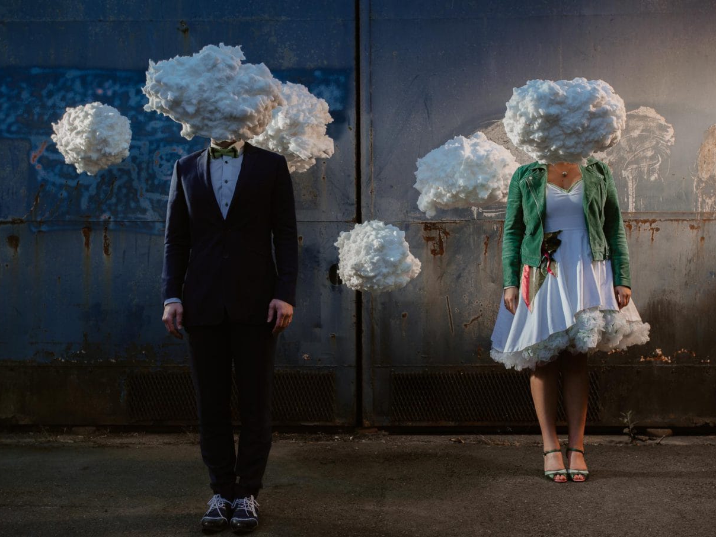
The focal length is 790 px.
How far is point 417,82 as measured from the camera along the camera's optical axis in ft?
15.3

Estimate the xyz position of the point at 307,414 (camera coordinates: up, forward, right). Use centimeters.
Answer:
(-87, 475, -30)

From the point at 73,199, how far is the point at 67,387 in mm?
1135

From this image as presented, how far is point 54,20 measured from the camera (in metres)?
4.72

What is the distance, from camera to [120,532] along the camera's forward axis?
10.1ft

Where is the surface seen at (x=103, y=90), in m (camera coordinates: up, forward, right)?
(1.05, 4.71, -1.51)

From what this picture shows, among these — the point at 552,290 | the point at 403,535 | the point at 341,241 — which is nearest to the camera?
the point at 403,535

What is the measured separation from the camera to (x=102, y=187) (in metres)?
4.74

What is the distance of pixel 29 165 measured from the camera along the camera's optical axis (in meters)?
4.76

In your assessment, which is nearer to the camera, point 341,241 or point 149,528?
point 149,528

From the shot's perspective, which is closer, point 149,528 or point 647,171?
point 149,528

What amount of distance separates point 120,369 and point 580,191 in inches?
112

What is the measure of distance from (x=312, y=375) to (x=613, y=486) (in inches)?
72.7

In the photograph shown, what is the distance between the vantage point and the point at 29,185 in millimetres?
4760

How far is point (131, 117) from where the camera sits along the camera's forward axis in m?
4.71

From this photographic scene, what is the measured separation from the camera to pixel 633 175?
4.63m

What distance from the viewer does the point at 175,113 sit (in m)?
3.12

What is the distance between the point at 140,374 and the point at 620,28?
3.49 meters

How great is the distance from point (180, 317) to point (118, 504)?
956 mm

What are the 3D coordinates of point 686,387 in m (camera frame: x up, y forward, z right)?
(-0.70, 4.64, 1.92)

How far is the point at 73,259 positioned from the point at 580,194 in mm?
2955

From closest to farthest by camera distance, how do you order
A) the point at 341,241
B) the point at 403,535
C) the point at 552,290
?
the point at 403,535
the point at 552,290
the point at 341,241

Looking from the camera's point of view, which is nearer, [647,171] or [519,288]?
[519,288]
